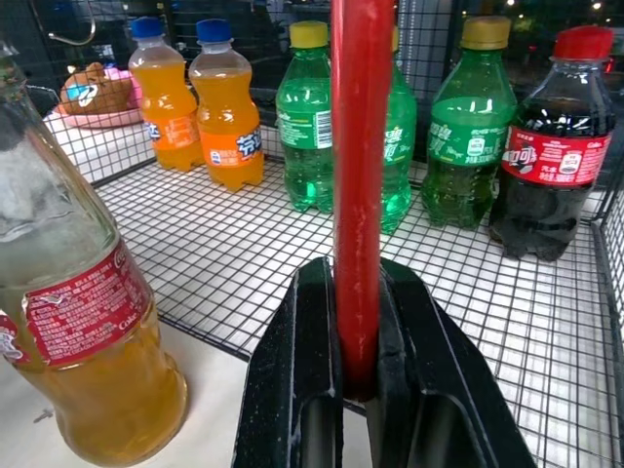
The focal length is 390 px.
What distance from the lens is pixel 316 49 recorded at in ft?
1.009

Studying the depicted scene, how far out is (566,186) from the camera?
259mm

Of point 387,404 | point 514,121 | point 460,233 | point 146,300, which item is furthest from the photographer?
point 460,233

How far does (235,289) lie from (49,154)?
0.169 metres

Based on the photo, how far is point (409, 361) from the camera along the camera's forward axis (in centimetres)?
6.1

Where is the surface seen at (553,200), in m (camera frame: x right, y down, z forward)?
(0.171, -0.023, 0.268)

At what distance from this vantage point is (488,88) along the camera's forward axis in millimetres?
279

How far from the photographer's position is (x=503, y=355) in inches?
9.12

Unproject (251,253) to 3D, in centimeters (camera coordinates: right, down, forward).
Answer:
(-4.7, 1.6, 32.2)

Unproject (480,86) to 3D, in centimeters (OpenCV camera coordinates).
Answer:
(12.6, -10.8, 28.1)

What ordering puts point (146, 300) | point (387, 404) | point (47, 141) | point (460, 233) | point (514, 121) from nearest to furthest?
point (387, 404)
point (47, 141)
point (146, 300)
point (514, 121)
point (460, 233)

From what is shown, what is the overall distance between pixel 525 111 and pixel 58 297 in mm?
295

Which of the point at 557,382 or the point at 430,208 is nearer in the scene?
the point at 557,382

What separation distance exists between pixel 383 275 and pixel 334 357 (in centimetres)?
2.6

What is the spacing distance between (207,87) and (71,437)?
293 millimetres

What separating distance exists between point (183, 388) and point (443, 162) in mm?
248

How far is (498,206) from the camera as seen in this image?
0.306m

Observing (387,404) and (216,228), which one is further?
(216,228)

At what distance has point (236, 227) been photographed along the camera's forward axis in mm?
356

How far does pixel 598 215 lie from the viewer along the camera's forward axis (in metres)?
0.346

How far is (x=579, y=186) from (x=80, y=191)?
29.5 centimetres

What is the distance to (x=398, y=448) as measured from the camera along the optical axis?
0.061 metres

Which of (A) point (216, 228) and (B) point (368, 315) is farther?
(A) point (216, 228)
